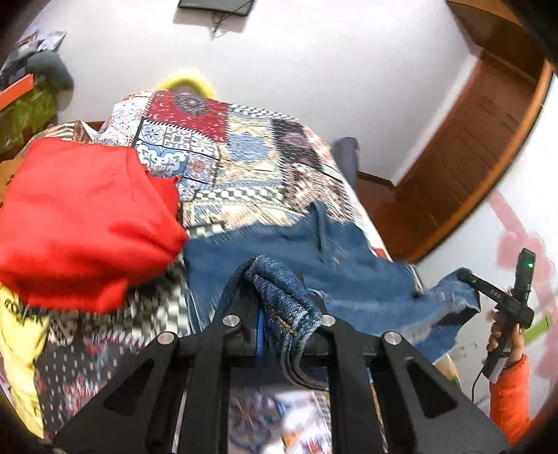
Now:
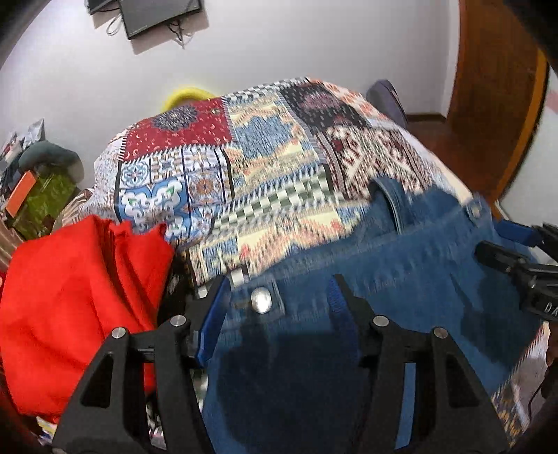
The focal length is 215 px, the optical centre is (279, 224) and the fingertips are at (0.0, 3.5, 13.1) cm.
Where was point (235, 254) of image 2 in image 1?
[219, 215]
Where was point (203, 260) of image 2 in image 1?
[193, 212]
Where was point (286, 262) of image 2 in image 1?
[251, 227]
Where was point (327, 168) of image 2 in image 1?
[285, 187]
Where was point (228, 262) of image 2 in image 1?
[212, 218]
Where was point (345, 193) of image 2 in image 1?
[292, 206]
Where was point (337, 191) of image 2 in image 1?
[287, 203]
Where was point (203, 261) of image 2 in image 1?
[193, 212]
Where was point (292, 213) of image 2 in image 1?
[258, 204]
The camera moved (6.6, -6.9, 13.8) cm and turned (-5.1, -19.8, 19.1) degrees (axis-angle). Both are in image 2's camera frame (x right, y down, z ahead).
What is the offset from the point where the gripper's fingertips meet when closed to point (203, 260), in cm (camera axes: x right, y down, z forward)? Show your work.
In image 1: (193, 212)
Lens distortion: small
Without the rotation = (193, 212) rotated by (5.1, 19.8, -19.1) degrees = (268, 210)
Parallax in x = 268 - 203 = 65 px
Pixels from centre = 268 - 279 = -11 px
Depth = (focal length · move right - pixels from centre · move ahead) / parallax = (215 · 6.6 - (-11) · 13.8) / 65 = (1419 - (-151.8)) / 65 = 1570.8 / 65 = 24.2 cm
Right of the camera ≈ -9.0 cm
Down from the camera ≈ 4.2 cm
Offset = (right, down, depth) - fingertips = (-9.0, 4.2, 24.2) - (0.0, 3.5, 13.1) = (-9.0, 0.7, 11.1) cm
Between the fingers? no
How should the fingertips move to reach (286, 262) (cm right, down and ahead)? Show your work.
In image 1: (251, 227)
Lens distortion: small
Without the rotation = (251, 227) rotated by (5.1, 19.8, -19.1) degrees = (324, 205)
Parallax in y = 205 - 262 = -57 px
Pixels from centre = 205 - 224 = -19 px
Depth = (focal length · move down - pixels from centre · move ahead) / parallax = (215 · (-6.9) - (-19) · 13.8) / (-57) = (-1483.5 - (-262.2)) / (-57) = -1221.3 / (-57) = 21.4 cm
Right of the camera = (x - centre x) · depth / focal length = (286 - 279) · 21.4 / 215 = 0.7 cm
Down from the camera = (y - centre y) · depth / focal length = (262 - 224) · 21.4 / 215 = 3.8 cm
Offset = (right, down, depth) - fingertips = (0.7, 3.8, 21.4) - (0.0, 3.5, 13.1) = (0.7, 0.3, 8.3) cm
Between the fingers? no
